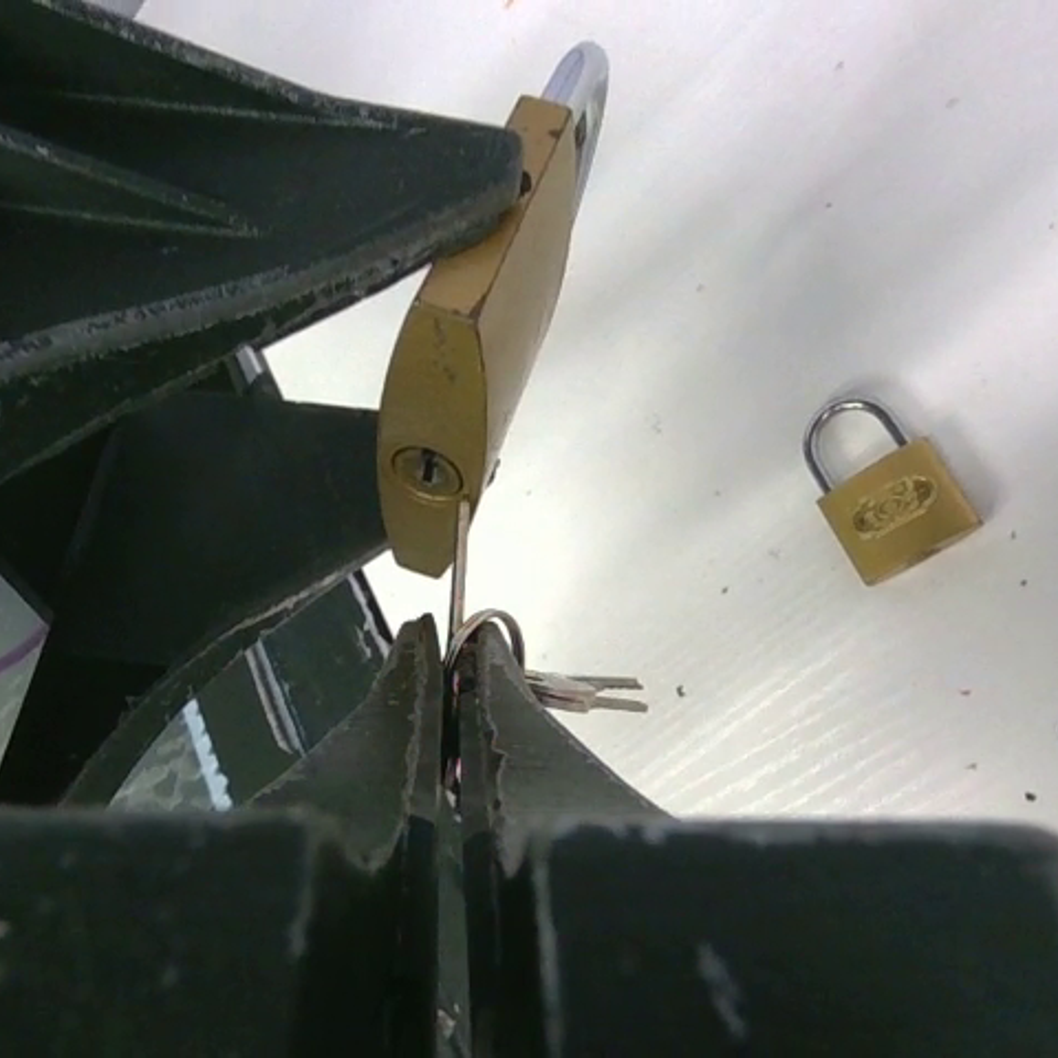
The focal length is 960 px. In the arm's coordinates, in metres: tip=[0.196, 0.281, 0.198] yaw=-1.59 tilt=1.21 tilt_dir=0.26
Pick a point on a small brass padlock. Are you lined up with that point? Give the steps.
Small brass padlock: at (900, 512)
Spot straight below the gripper: (818, 699)
Gap right in the picture: about 0.032 m
Gap up in the picture: about 0.054 m
Picture right, in the arm's axes = (cos(yaw), sin(yaw)) = (cos(-1.59), sin(-1.59)) = (-0.019, -1.000)
Picture up, in the arm's axes = (-sin(yaw), cos(yaw)) = (1.000, -0.019)
Move = gap right * picture right + gap up * picture up = 0.032 * (-0.019, -1.000) + 0.054 * (1.000, -0.019) = (0.053, -0.033) m
Goal = tip + move = (0.196, 0.281) + (0.053, -0.033) = (0.249, 0.248) m
Length of the move = sqrt(0.053^2 + (-0.033)^2) = 0.062 m
Lined up (within 0.02 m)? 0.062 >= 0.02, so no
